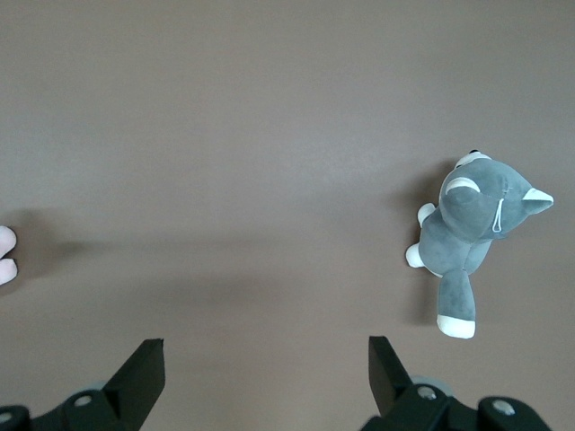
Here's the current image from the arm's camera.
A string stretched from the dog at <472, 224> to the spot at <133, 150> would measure 0.537 meters.
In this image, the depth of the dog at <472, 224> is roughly 0.468 meters.
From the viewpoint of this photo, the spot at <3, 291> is 0.597 meters away.
